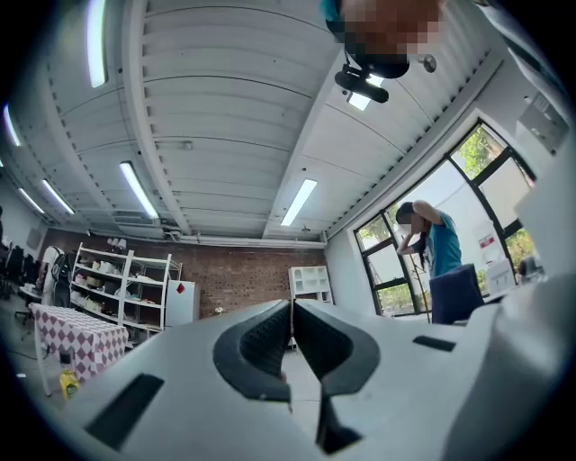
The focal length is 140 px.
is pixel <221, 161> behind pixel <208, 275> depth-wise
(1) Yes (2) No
2
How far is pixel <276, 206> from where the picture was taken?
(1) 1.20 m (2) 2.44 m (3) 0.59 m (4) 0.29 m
2
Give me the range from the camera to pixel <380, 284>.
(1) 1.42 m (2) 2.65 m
2
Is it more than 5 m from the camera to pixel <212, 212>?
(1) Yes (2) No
2
